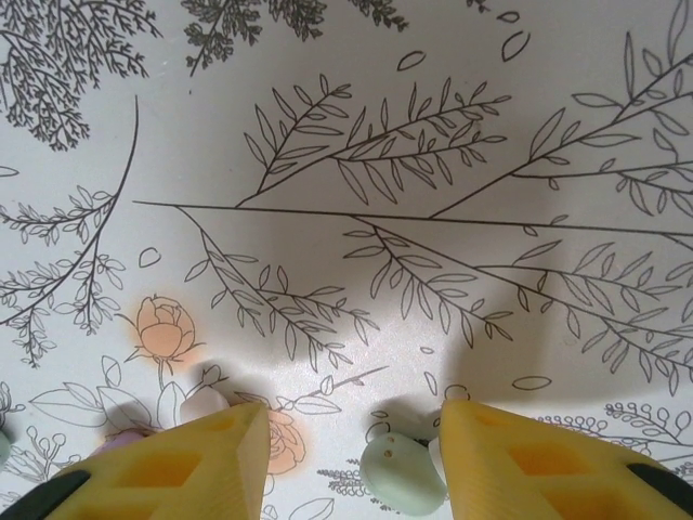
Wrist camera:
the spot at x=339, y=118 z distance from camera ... 7.8 centimetres.
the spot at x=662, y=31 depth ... 6.4 centimetres.
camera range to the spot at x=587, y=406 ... 9.3 centimetres.
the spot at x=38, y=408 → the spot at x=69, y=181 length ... 7.9 centimetres.
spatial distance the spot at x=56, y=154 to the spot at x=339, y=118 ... 6.4 centimetres.
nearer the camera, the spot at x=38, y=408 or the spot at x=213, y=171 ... The spot at x=213, y=171.
